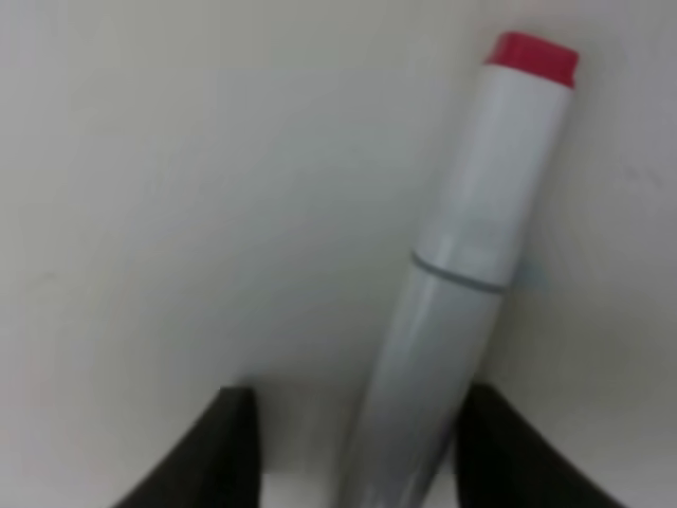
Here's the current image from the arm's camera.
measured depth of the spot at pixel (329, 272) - 120 mm
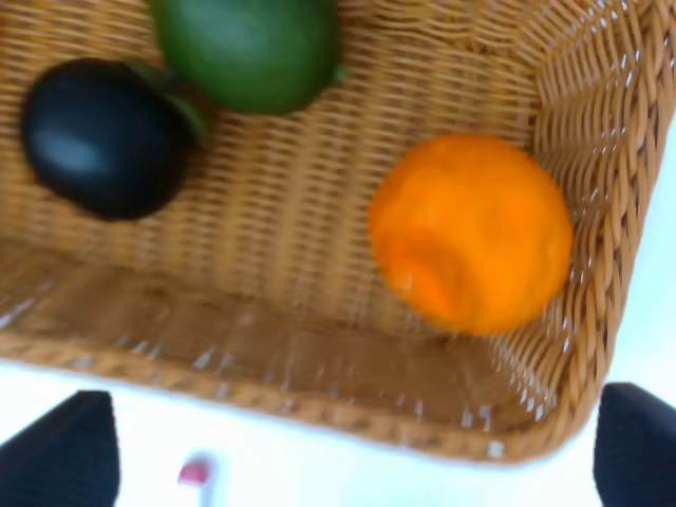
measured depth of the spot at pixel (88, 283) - 277 mm
